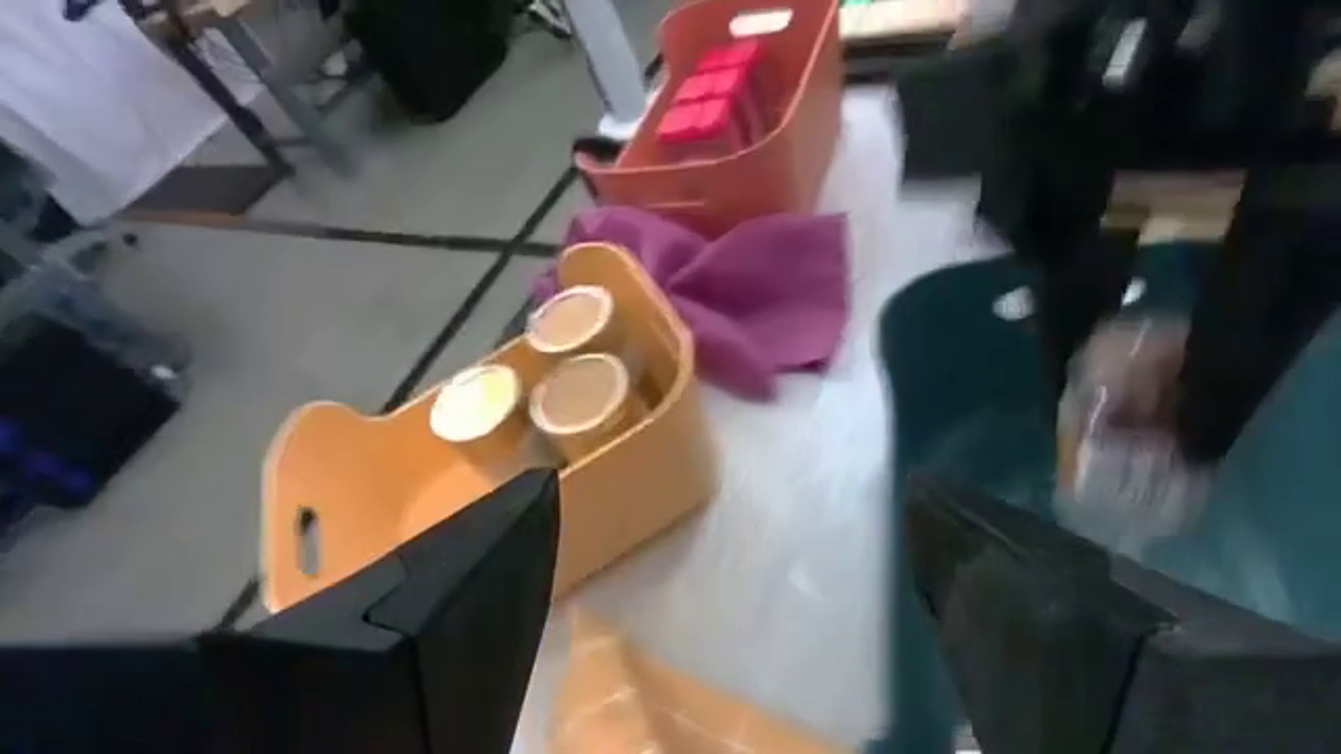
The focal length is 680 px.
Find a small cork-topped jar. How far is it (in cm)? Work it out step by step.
Location: (589, 407)
Opposite edges: (541, 431), (627, 374)
Apparent size = sqrt((627 - 541)^2 + (431 - 374)^2) = 103 px
Real size ≈ 5.8 cm
Depth = focal length * real size / apparent size = 680 * 5.8 / 103 = 38.3 cm
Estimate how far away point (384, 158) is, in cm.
332.9
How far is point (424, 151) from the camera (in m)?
3.22
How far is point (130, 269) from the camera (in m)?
3.41
